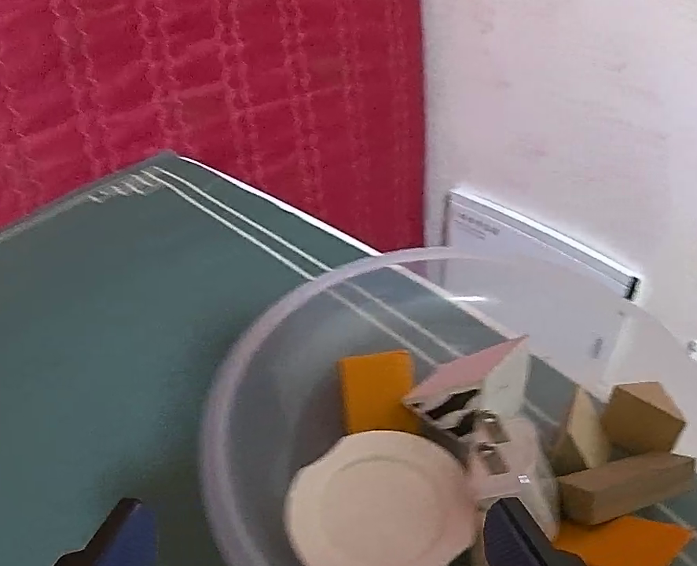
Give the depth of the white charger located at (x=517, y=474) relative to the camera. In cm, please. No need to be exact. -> 14 centimeters
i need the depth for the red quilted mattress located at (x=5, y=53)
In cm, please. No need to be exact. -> 40 centimeters
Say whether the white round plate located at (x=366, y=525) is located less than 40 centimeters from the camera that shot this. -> yes
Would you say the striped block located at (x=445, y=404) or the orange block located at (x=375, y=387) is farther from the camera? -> the orange block
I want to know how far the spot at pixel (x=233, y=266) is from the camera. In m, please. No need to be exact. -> 0.33 meters
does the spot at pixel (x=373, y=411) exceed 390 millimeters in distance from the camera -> no
